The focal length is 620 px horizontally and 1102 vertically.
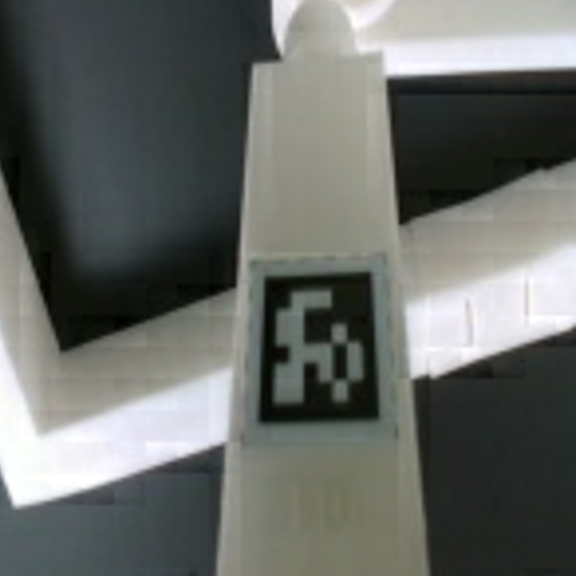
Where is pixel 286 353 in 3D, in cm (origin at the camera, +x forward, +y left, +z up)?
(8.7, 0.0, -0.5)

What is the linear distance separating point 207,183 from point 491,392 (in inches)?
5.36

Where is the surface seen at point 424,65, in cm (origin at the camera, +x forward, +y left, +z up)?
(19.6, -4.2, 3.9)

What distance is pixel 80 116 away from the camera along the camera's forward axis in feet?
0.769

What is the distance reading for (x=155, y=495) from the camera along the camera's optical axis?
298mm

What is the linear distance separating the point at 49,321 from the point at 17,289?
0.022 m

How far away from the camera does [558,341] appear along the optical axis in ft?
0.885

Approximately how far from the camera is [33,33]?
0.224 metres

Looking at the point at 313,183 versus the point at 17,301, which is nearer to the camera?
the point at 313,183

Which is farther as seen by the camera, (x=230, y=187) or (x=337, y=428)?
(x=230, y=187)

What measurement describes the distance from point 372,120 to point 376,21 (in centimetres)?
10.0

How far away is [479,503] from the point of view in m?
0.301

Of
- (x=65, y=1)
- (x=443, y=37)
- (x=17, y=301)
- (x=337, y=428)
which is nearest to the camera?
(x=337, y=428)

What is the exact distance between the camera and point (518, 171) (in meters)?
0.243

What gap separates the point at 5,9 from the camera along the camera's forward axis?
0.221 metres

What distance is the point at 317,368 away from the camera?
8.6 cm

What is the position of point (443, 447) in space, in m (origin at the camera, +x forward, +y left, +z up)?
(0.289, -0.072, -0.042)

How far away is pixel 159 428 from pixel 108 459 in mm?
23

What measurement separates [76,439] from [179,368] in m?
0.044

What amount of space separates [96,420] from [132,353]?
22 millimetres

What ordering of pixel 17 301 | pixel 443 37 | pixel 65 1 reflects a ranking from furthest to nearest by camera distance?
pixel 17 301, pixel 65 1, pixel 443 37

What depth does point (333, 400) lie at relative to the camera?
8.4 cm
